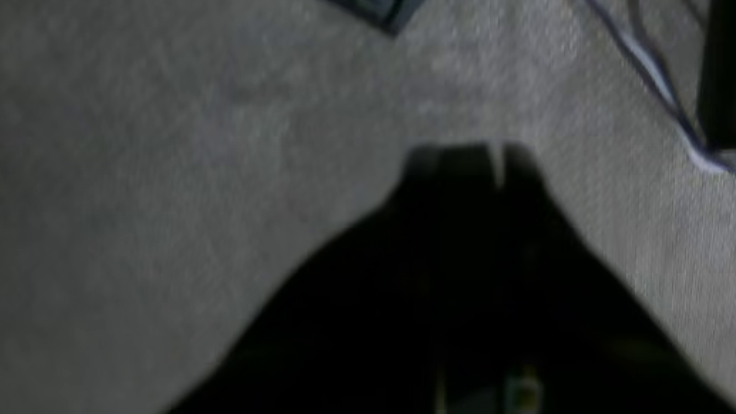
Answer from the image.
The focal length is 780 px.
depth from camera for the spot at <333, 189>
77.2 cm
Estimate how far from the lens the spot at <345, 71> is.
68.1 cm
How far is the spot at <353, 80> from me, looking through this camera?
68.6 cm
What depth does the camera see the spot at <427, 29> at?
64.3 cm
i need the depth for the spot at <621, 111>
66.7 cm
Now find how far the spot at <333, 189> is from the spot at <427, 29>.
20.2 cm
